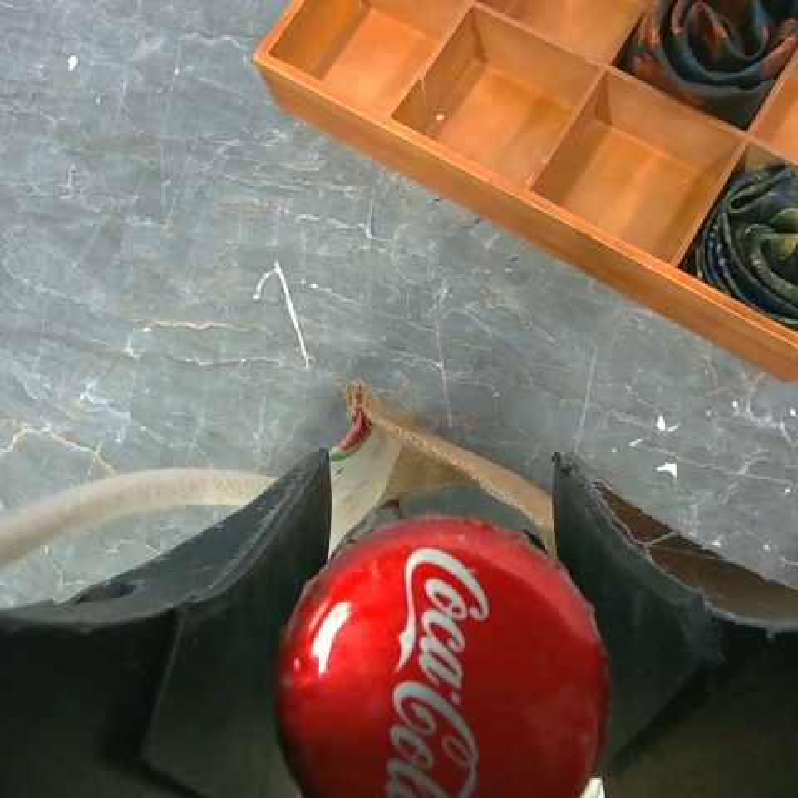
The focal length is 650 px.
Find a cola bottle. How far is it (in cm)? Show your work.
Pixel: (443, 672)
Edge pixels: (283, 641), (600, 641)
Apparent size = 600 - 283 = 317 px
Physical size ≈ 4.4 cm
Depth = focal length * physical size / apparent size = 650 * 4.4 / 317 = 9.0 cm
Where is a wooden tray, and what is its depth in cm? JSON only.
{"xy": [494, 100], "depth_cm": 39.2}
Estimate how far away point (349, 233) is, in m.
0.39
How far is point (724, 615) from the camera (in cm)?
6.2
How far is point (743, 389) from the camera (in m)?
0.36
